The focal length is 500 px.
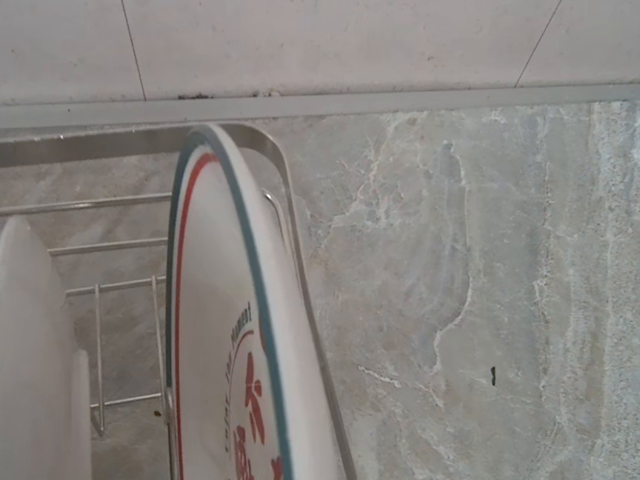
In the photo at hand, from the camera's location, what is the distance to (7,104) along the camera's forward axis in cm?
37.6

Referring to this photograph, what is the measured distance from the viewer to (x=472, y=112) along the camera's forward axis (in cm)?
40.3

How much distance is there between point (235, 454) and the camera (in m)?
0.16

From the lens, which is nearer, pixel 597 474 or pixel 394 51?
pixel 597 474

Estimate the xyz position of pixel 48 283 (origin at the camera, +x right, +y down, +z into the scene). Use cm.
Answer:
(-7.5, 1.2, 13.7)

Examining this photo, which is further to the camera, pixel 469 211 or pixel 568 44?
pixel 568 44

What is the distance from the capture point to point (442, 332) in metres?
0.31

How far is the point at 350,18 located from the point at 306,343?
0.34m

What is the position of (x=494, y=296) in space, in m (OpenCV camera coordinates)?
(0.114, 0.037, 0.325)

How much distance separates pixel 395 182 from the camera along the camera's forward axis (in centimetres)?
36.1

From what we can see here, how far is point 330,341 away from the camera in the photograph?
297 millimetres

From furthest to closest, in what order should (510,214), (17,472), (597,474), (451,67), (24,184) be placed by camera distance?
(451,67) → (510,214) → (24,184) → (597,474) → (17,472)

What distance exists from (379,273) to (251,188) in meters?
0.24

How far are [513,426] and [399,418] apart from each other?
0.07 meters

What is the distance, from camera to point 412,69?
42.1 cm

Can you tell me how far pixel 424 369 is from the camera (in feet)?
0.97

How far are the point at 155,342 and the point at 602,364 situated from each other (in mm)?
277

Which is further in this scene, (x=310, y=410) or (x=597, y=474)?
(x=597, y=474)

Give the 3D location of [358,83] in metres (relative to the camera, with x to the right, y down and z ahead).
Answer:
(0.031, -0.115, 0.422)

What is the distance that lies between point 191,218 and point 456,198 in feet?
0.79

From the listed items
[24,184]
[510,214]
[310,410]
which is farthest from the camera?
[510,214]

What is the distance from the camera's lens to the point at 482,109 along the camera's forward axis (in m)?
0.41

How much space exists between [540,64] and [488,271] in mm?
201
